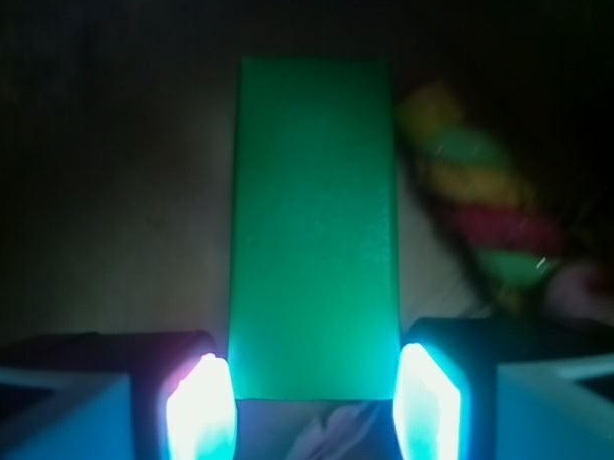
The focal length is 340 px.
1. What distance separates point (229, 132) from the camera (mm)? Number only.
82
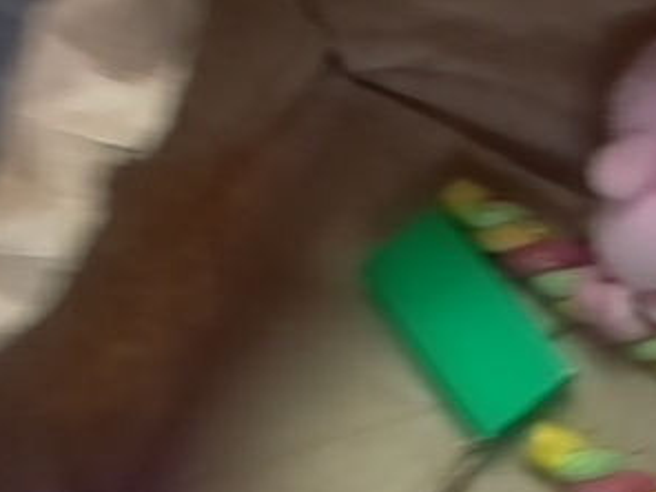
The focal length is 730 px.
2. What distance separates point (444, 120) from the camera (mm)? Number only.
236
